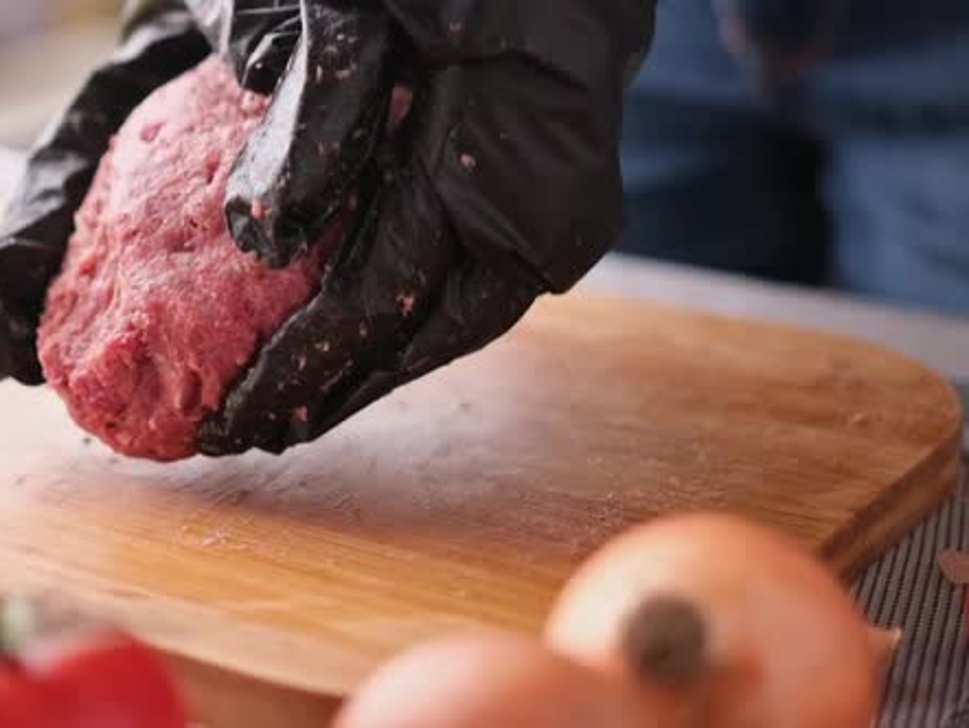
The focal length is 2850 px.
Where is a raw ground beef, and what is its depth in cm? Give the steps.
Pixel: (163, 275)
Endpoints: (128, 455), (211, 60)
Size in pixels = √((211 − 128)² + (455 − 60)²) = 404 px
True size ≈ 10.5 cm
Depth = focal length × true size ÷ size in pixels = 2850 × 10.5 ÷ 404 = 74.1 cm
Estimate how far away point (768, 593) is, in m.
0.56
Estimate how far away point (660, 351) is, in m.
0.85
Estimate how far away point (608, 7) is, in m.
0.71
